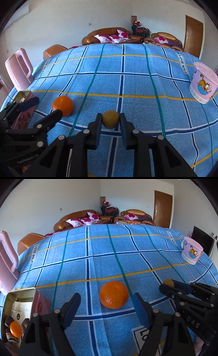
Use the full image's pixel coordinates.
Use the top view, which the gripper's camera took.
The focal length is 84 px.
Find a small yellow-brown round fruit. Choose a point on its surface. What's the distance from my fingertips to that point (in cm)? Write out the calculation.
Where the fingertips would meet: pixel (110, 116), depth: about 12.9 cm
Small yellow-brown round fruit: pixel (110, 119), depth: about 10.6 cm
Forward = object depth - fingertip depth = 10.6 - 12.9 = -2.3 cm
Right of the fingertips: about 0.0 cm
Down from the fingertips: about -0.3 cm
Straight-line distance = sqrt(forward^2 + right^2 + down^2) = sqrt((-2.3)^2 + 0.0^2 + (-0.3)^2) = 2.3 cm
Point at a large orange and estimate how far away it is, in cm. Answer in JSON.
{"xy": [63, 105], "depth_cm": 13.6}
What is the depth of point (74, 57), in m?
0.293
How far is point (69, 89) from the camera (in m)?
0.208
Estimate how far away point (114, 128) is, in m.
0.126
